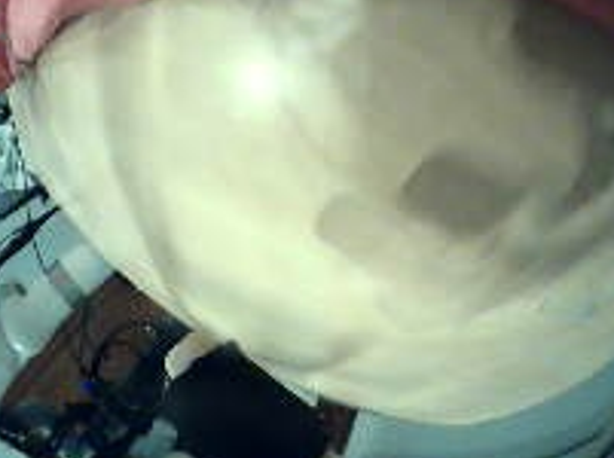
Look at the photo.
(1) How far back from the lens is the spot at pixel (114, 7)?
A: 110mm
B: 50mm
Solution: B
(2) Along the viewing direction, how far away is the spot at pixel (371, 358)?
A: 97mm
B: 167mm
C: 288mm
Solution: B
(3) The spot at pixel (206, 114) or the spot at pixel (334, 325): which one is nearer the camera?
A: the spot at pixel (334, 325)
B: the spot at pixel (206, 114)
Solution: B
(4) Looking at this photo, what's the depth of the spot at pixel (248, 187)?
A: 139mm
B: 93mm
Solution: B
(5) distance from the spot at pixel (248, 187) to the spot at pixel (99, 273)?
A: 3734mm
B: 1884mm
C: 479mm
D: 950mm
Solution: C
